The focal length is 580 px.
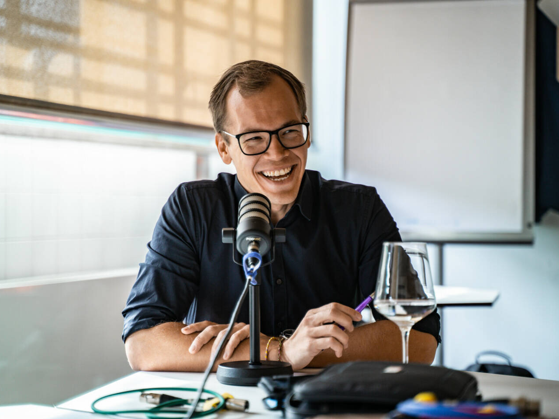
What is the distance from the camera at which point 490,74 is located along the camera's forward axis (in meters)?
3.38

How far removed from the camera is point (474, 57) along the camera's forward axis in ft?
11.2

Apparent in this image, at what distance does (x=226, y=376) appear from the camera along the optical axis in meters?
1.17

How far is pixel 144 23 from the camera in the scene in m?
2.70

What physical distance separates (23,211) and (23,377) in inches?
25.7

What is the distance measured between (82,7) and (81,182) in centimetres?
75

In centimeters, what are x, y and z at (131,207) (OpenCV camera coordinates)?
(-74, -1, 291)

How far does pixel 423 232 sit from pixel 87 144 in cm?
199

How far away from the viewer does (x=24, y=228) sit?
2363 mm

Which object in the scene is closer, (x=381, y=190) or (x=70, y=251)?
(x=70, y=251)

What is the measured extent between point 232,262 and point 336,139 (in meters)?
2.64

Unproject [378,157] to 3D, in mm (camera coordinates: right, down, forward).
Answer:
(612, -322, 3604)

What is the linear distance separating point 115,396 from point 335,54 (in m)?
3.53

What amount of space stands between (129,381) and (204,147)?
7.03ft

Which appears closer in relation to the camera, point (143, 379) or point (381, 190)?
point (143, 379)

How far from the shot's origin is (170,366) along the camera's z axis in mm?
1355

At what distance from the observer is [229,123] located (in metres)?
1.79

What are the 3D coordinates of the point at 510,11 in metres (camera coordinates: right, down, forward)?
(1.31, -1.13, 3.33)

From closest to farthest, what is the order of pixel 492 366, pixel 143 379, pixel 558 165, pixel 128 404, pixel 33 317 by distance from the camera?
pixel 128 404 → pixel 143 379 → pixel 33 317 → pixel 492 366 → pixel 558 165

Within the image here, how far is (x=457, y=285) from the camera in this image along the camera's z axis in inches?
150

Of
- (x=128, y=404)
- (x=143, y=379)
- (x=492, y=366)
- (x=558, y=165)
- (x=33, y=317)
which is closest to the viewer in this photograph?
(x=128, y=404)

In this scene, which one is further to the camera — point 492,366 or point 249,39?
point 249,39

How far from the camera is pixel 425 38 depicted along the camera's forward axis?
350cm
